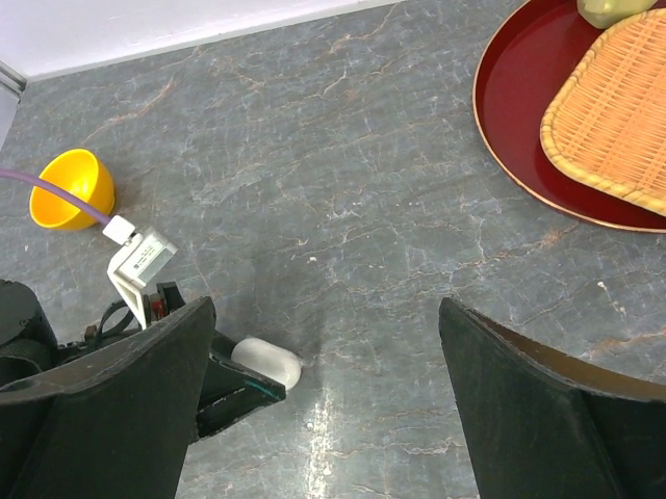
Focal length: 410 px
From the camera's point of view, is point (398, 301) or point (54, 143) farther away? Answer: Point (54, 143) is further away.
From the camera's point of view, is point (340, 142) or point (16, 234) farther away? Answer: Point (16, 234) is further away.
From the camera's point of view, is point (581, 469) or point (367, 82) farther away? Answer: Point (367, 82) is further away.
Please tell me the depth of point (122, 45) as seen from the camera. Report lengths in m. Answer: 0.676 metres.
